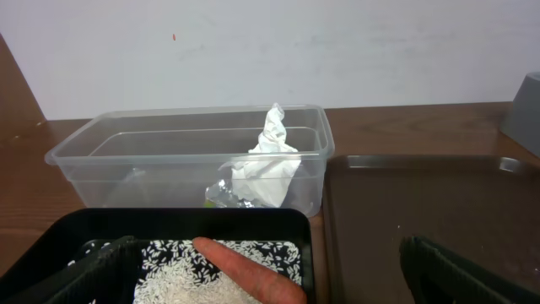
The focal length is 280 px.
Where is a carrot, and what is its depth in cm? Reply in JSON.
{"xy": [263, 283], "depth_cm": 23.5}
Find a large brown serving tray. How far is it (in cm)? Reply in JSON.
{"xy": [461, 201], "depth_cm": 34.4}
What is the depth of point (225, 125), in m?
0.402
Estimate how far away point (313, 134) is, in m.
0.386
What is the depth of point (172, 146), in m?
0.422
